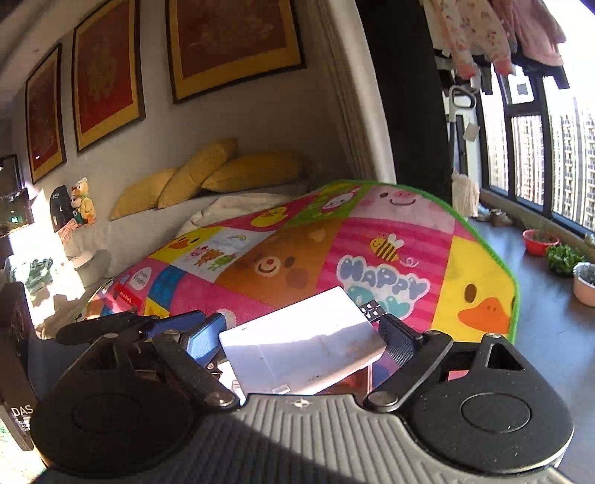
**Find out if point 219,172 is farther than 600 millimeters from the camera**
Yes

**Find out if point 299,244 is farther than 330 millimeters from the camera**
Yes

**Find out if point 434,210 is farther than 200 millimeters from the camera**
Yes

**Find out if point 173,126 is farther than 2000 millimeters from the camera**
No

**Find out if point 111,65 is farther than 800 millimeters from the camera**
Yes

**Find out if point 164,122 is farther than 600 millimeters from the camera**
Yes

